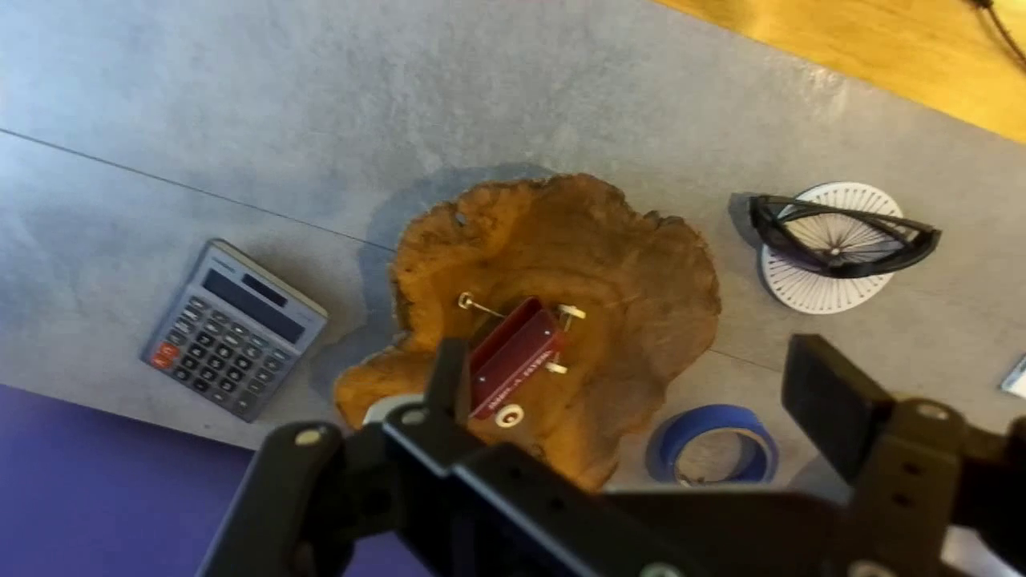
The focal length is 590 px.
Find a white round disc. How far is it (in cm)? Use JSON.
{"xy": [825, 296], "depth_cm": 46.2}
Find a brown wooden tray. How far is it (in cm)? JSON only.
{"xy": [641, 280], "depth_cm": 43.7}
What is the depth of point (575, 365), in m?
0.477
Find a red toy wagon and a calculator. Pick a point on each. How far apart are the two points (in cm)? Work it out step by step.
Red toy wagon: pixel (513, 361), depth ≈ 43.3 cm
Calculator: pixel (236, 328), depth ≈ 45.9 cm
Gap in the image plane ≈ 21.7 cm
Depth gap = 45.9 - 43.3 = 2.6 cm
Total distance = sqrt(gap in the image plane^2 + depth gap^2) = sqrt(21.7^2 + 2.6^2) = 21.9 cm
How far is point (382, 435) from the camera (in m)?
0.114
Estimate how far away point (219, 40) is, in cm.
39.7
